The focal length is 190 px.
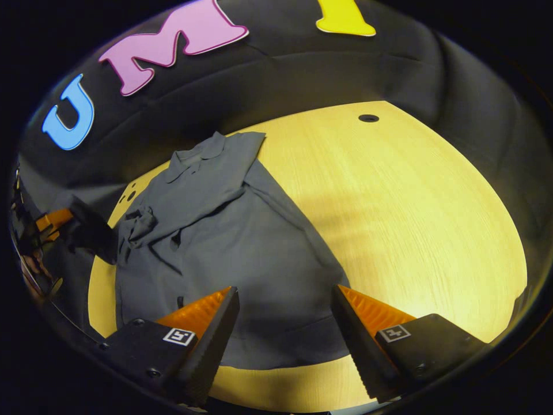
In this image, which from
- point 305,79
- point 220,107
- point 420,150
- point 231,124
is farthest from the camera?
point 231,124

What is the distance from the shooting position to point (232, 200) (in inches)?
13.11

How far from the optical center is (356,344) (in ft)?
0.22

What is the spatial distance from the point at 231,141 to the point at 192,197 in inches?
8.81

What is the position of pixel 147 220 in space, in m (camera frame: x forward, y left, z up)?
(0.341, 0.288, -0.031)

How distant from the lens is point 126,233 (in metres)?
0.34

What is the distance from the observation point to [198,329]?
7.5 centimetres

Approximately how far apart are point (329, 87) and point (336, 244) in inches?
19.40

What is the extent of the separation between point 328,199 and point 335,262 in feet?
0.37

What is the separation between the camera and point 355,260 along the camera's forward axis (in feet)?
0.67

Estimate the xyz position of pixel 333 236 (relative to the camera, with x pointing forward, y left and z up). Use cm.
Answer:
(23.6, -7.6, -4.3)

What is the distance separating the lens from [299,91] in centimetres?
42.4

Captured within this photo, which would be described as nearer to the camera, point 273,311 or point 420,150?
point 273,311

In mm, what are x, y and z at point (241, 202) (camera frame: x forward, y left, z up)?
(324, 63, 10)

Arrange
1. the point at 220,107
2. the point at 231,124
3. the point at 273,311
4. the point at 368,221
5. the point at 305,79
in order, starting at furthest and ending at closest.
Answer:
the point at 231,124 > the point at 220,107 > the point at 305,79 > the point at 368,221 > the point at 273,311

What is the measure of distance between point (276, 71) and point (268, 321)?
57.2 cm

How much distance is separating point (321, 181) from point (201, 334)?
293mm

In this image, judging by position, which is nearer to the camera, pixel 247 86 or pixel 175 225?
pixel 175 225

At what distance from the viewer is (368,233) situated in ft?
0.72

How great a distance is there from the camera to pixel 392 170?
271 mm

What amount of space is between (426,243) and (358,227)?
10.3 centimetres

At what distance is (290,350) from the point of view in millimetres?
146
